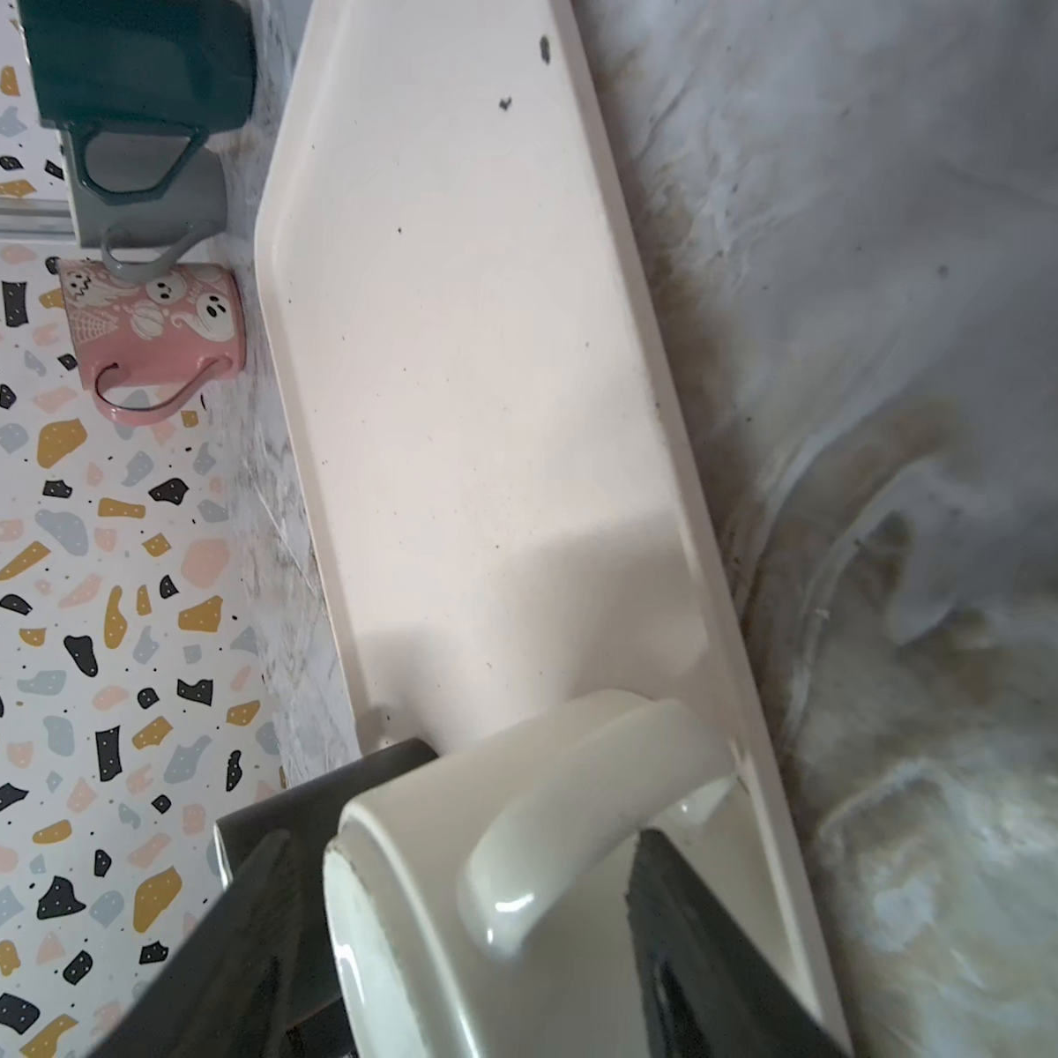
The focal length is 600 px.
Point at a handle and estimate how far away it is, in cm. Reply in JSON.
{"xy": [656, 762], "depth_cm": 11.1}
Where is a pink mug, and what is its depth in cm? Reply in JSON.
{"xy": [156, 332], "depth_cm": 43.8}
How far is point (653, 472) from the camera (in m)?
0.139
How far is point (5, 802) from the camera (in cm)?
63.0
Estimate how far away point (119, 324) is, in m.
0.425
